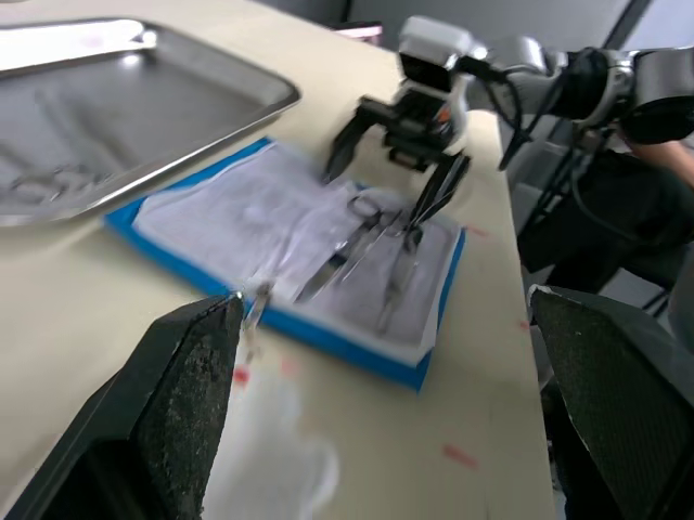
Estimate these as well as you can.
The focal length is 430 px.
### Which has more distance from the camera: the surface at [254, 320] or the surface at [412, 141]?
surface at [412, 141]

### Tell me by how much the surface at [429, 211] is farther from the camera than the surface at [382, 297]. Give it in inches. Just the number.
2.3

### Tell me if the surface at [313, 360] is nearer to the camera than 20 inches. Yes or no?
Yes.

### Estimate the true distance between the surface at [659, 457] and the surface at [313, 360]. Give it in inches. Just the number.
6.0

